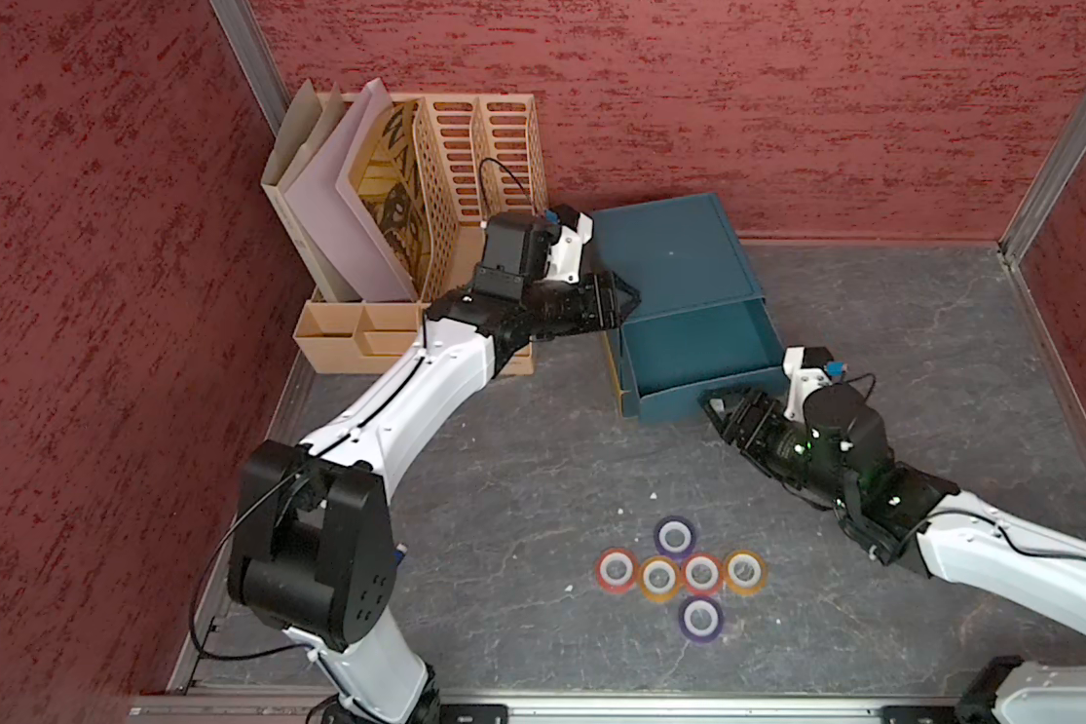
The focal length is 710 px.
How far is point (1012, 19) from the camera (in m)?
0.954
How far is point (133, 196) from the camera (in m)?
0.767
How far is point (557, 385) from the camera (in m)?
1.048
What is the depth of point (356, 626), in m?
0.477
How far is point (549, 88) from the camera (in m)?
1.039
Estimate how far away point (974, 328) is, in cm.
112.6
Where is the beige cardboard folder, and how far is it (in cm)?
(309, 118), 97.8 cm
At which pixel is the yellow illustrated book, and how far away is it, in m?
(389, 179), 1.006 m
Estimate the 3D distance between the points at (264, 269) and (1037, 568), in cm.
101.4
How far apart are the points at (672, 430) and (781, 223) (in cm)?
45.1
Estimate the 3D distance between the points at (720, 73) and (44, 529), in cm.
93.5
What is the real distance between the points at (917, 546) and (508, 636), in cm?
49.0
